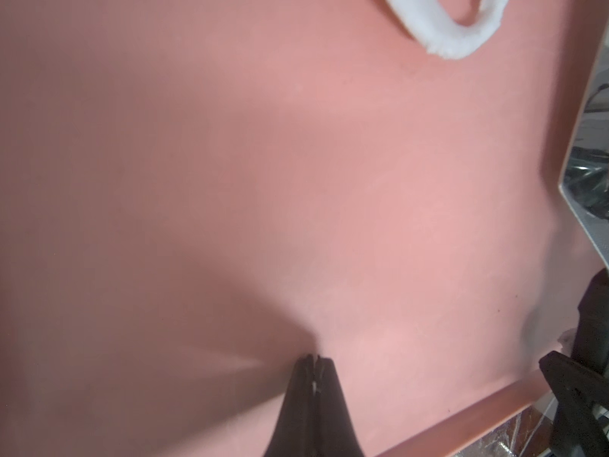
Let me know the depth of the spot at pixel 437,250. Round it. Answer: It's 11 centimetres away.
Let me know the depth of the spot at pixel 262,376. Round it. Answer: It's 9 centimetres away.
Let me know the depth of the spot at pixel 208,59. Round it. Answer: It's 6 centimetres away.
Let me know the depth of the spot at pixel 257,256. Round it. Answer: It's 8 centimetres away.
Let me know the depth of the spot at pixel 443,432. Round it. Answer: It's 15 centimetres away.
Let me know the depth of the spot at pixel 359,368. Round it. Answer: It's 11 centimetres away.
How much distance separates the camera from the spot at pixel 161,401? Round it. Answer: It's about 8 centimetres away.
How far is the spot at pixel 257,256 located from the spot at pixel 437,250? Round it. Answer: Roughly 7 centimetres in a straight line.
